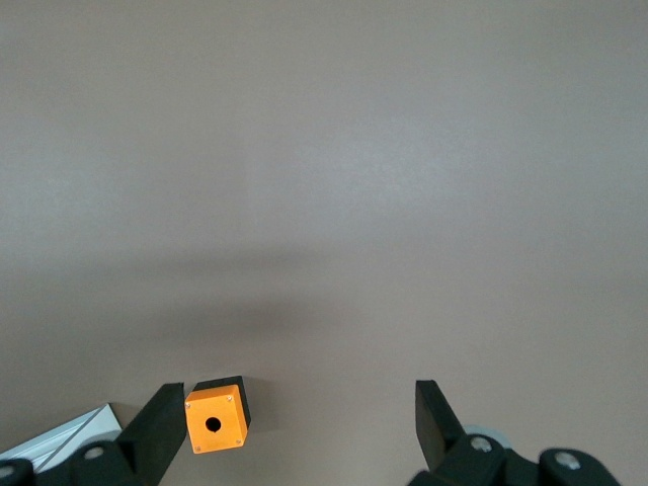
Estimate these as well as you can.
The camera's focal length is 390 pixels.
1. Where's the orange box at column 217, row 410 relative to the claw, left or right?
left
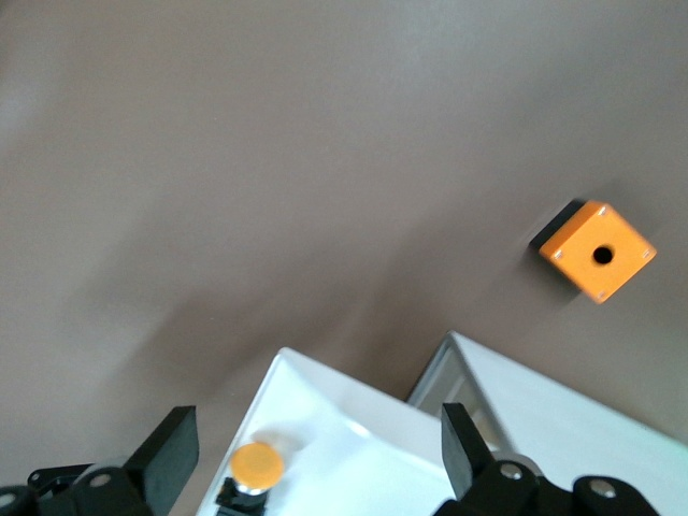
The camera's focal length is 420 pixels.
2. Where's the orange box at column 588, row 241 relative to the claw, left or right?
right
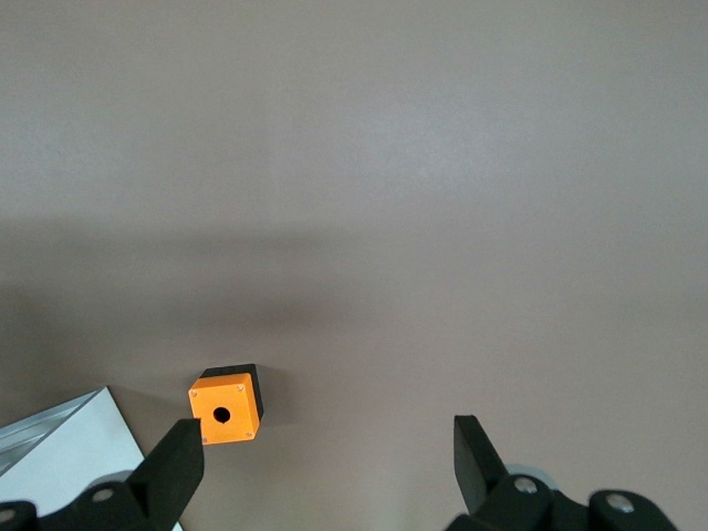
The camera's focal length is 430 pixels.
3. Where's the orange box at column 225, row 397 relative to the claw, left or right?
left
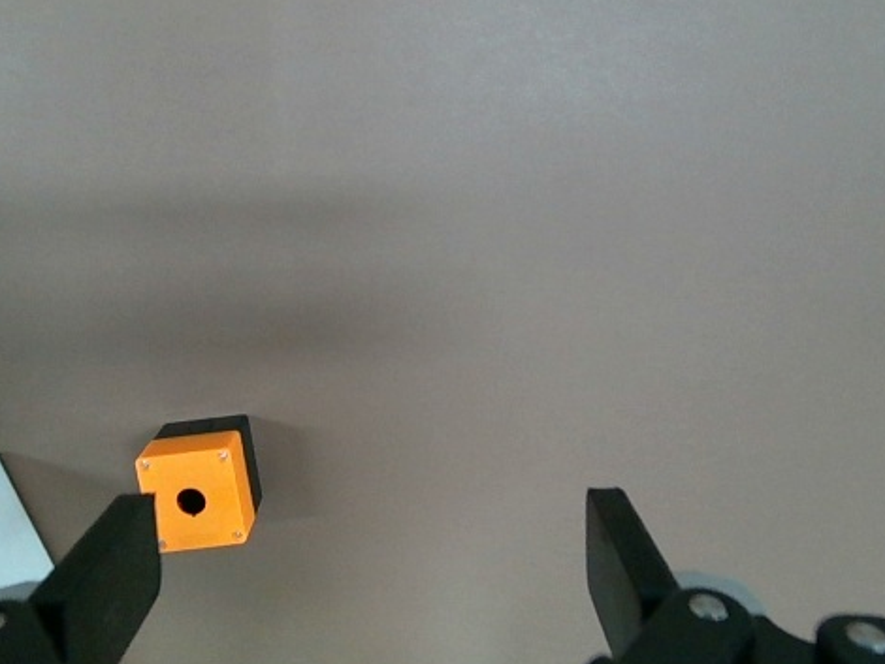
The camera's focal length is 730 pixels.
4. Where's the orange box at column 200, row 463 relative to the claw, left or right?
left
